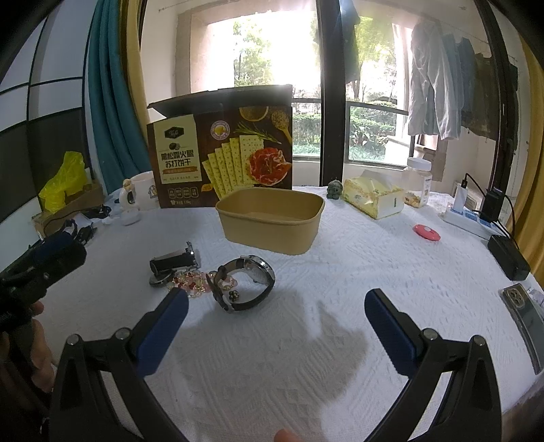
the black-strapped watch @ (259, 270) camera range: 23.5cm.
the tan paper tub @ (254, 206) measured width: 14.7cm.
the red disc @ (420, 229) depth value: 31.8cm.
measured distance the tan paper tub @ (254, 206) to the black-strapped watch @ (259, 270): 18.9cm.
